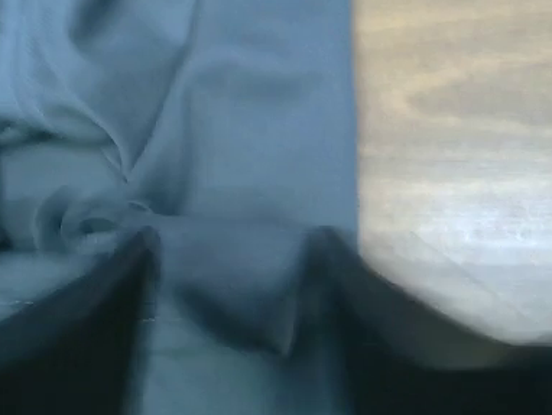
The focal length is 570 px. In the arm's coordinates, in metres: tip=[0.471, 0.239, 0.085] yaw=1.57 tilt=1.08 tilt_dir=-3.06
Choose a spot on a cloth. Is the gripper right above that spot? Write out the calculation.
Cloth: at (84, 288)
Spot straight below the gripper: (261, 249)
Error right in the image ~ -0.018 m
Error up in the image ~ -0.012 m
Image right, in the arm's axes = (cos(yaw), sin(yaw)) = (cos(1.57), sin(1.57)) = (0.001, 1.000)
Image up, in the arm's axes = (-sin(yaw), cos(yaw)) = (-1.000, 0.001)
Move = error right * image right + error up * image up = -0.018 * (0.001, 1.000) + (-0.012) * (-1.000, 0.001) = (0.012, -0.018) m
Goal = tip + move = (0.471, 0.239) + (0.012, -0.018) = (0.483, 0.221) m
Distance to move = sqrt(0.012**2 + (-0.018)**2) = 0.022 m
Lined up (within 0.02 m)? 0.022 >= 0.02, so no
